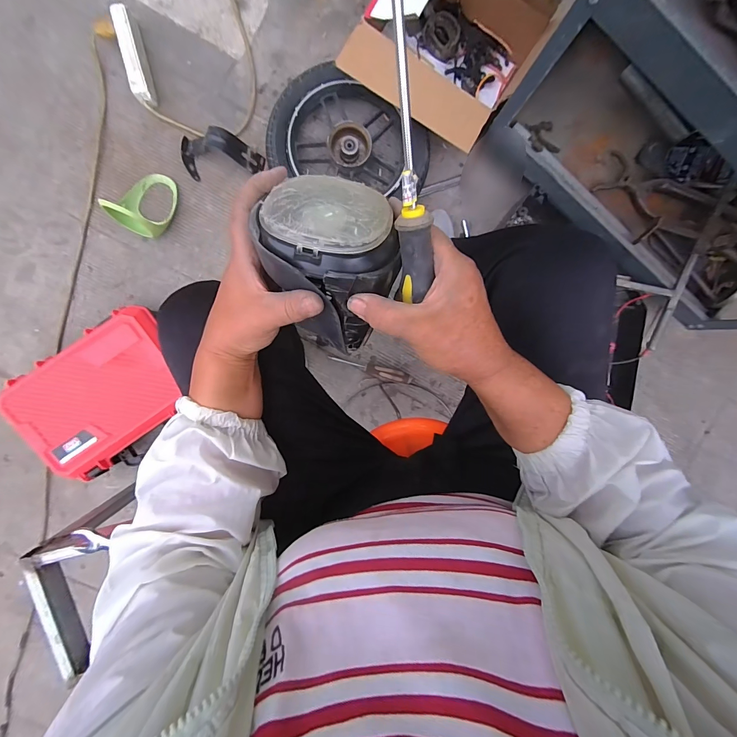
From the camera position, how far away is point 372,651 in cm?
19.6

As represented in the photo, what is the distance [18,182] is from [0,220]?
102 mm

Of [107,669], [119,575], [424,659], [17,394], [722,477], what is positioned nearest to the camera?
[424,659]

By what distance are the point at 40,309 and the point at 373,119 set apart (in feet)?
3.02

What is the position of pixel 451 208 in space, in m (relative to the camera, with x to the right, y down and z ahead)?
(0.208, -0.402, 0.848)

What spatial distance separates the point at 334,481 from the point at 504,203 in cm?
77.8

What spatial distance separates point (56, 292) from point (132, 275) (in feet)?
0.60

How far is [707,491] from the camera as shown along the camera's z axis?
3.031ft

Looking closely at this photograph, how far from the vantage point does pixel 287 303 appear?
253 millimetres

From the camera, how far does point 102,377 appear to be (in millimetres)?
731

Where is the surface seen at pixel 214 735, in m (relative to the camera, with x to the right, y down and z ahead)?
(-0.070, 0.167, 0.153)

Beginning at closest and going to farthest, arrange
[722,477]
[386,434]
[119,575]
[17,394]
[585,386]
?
[119,575]
[585,386]
[386,434]
[17,394]
[722,477]

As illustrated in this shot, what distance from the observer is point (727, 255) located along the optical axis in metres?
0.76

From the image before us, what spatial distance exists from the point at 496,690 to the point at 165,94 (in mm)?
1149

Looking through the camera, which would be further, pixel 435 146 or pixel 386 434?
pixel 435 146

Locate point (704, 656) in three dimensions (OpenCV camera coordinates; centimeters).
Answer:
(16.2, 13.9, 16.3)

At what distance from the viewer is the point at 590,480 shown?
245mm

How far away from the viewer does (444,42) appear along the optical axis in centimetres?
77.2

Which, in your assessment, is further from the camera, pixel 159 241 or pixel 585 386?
pixel 159 241

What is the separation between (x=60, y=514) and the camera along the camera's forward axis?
0.86 meters

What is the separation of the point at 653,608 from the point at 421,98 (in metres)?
0.90

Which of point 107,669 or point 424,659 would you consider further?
point 107,669

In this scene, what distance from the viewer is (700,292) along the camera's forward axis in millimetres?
773
